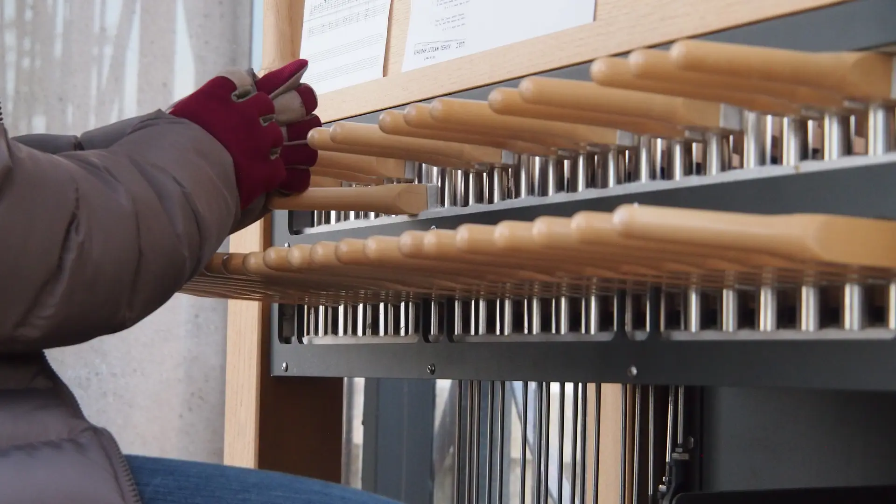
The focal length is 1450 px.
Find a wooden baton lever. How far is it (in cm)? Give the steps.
Location: (629, 102)
Opposite edges: (518, 88), (740, 120)
Size in the image = sqrt((740 - 518)^2 + (120 - 88)^2) = 224 px
True size: about 13.7 cm
Depth = focal length * true size / size in the image = 1450 * 13.7 / 224 = 88.7 cm
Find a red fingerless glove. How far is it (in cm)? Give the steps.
Location: (259, 126)
Opposite edges: (218, 76), (307, 185)
Size in the image = sqrt((307 - 218)^2 + (185 - 76)^2) = 141 px
True size: about 10.1 cm
Depth = focal length * true size / size in the image = 1450 * 10.1 / 141 = 103.9 cm
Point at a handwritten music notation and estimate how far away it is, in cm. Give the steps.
Location: (346, 48)
Opposite edges: (308, 60), (385, 36)
Size in the image = sqrt((385 - 308)^2 + (60 - 36)^2) = 81 px
True size: about 8.1 cm
Depth = focal length * true size / size in the image = 1450 * 8.1 / 81 = 145.0 cm
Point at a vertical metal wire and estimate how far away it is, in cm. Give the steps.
Location: (539, 441)
Opposite edges: (539, 381), (539, 502)
Size in the image = 502 - 381 = 121 px
True size: about 11.1 cm
Depth = focal length * true size / size in the image = 1450 * 11.1 / 121 = 133.0 cm
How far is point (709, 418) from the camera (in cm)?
137.0
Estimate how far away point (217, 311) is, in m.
1.876
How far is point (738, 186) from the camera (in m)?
0.909
